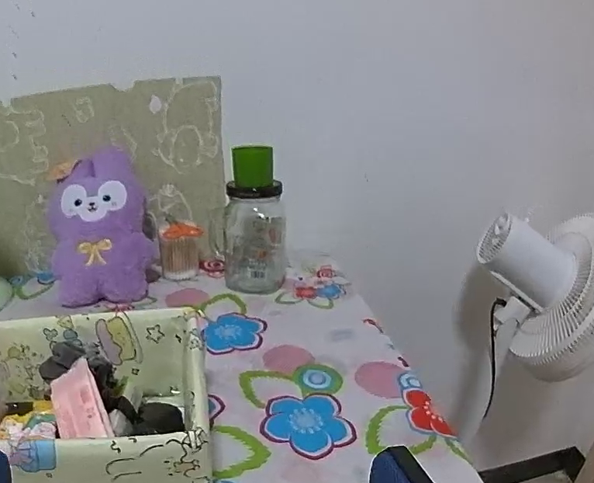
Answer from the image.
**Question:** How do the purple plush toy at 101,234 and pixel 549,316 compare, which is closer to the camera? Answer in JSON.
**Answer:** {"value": "purple plush toy at 101,234"}

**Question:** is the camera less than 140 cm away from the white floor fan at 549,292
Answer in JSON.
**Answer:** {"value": true}

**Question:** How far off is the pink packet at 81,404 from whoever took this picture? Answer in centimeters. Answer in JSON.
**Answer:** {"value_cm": 28.2}

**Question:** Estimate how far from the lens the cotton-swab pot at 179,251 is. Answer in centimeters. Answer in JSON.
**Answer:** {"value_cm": 64.6}

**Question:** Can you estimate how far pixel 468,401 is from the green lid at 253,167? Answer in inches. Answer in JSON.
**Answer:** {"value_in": 29.0}

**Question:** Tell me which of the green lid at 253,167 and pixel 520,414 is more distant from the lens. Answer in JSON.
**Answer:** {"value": "pixel 520,414"}

